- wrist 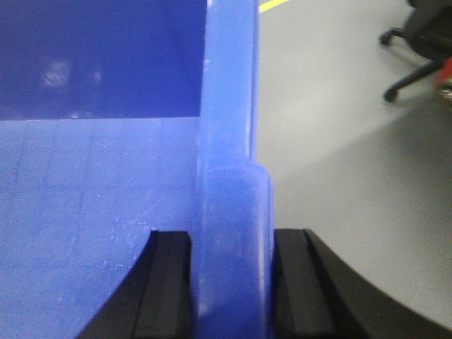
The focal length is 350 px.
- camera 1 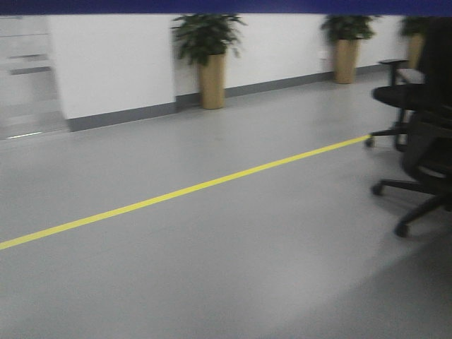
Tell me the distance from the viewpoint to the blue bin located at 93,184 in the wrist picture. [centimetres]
Around 29.1 centimetres.
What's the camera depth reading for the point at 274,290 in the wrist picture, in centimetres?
Around 9.7 centimetres.
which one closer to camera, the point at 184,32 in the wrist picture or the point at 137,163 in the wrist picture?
The point at 184,32 in the wrist picture.
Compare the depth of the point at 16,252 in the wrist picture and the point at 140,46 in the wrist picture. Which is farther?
The point at 16,252 in the wrist picture.
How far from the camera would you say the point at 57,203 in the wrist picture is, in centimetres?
Around 28.1 centimetres.
